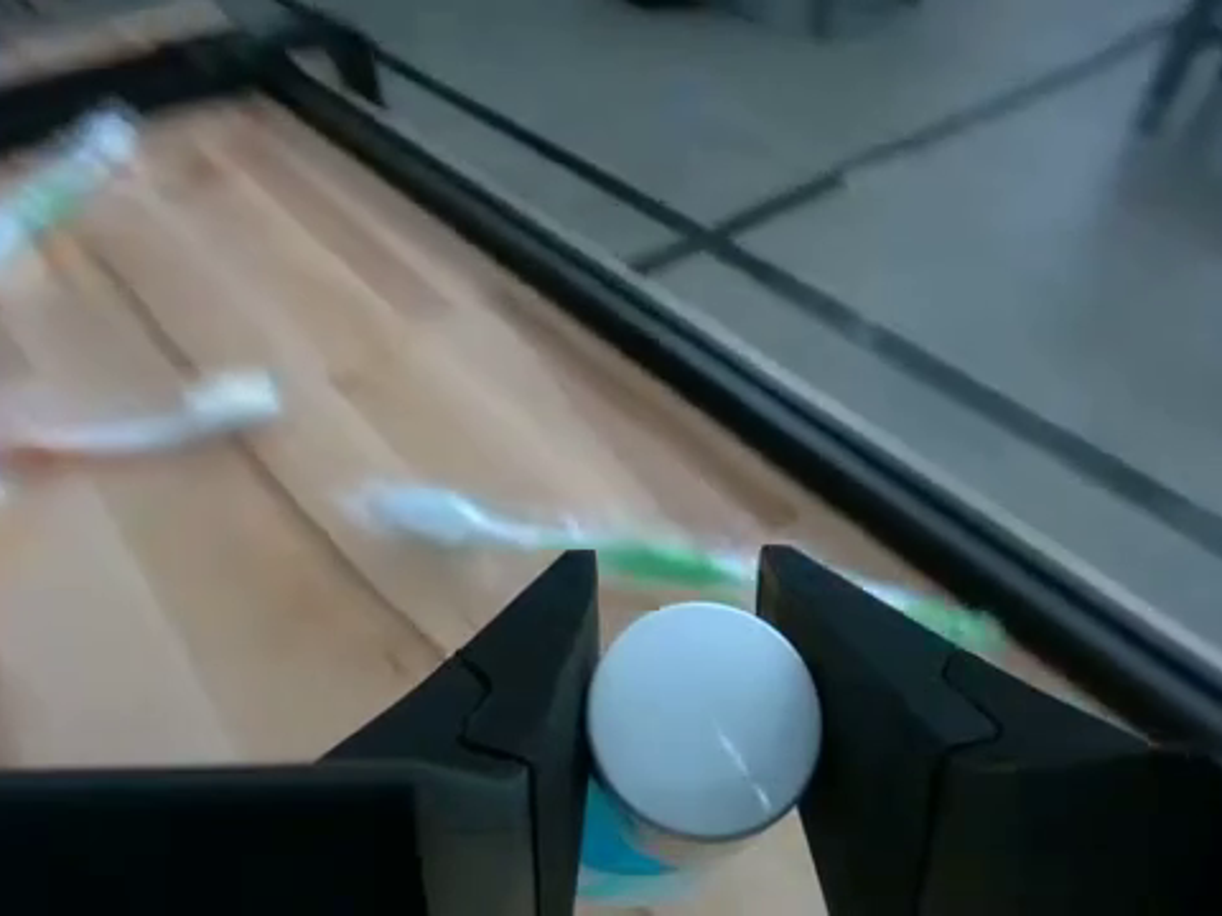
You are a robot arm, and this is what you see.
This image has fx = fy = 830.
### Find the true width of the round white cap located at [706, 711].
2.2 cm

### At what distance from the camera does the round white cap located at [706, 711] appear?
7.8 cm

